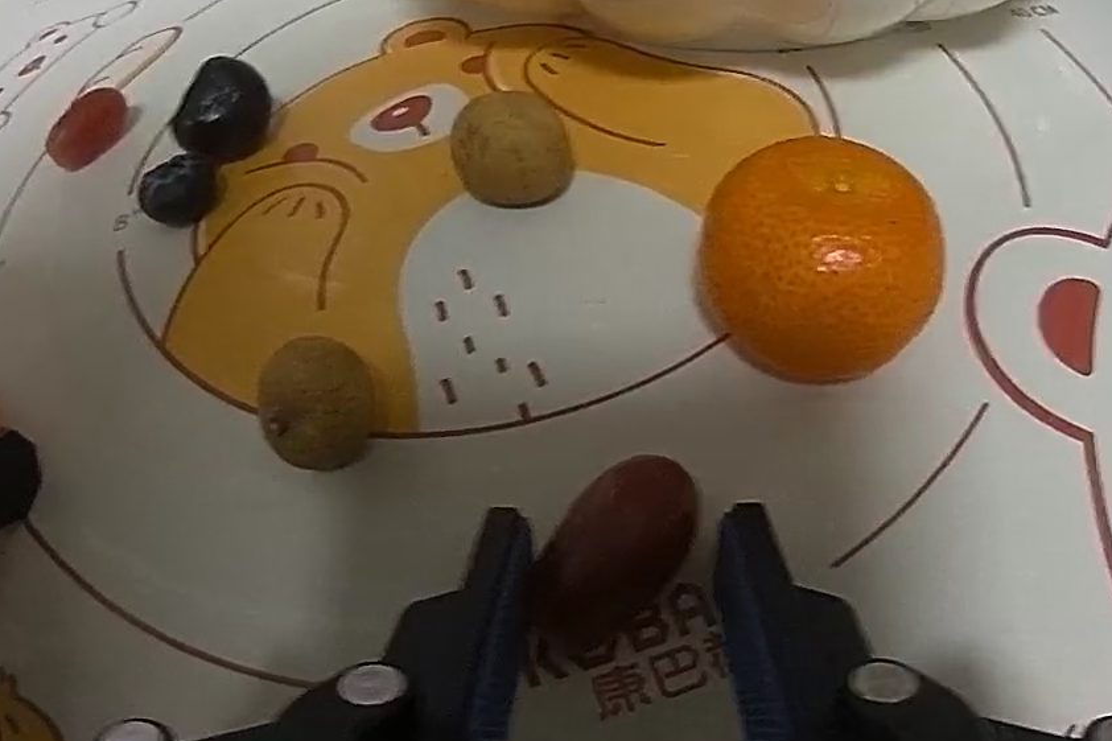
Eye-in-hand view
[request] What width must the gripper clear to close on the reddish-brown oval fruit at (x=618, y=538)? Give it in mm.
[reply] 19 mm
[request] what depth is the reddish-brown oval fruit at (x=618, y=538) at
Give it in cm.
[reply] 11.7 cm
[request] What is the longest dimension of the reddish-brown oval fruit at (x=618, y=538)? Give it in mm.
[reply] 36 mm
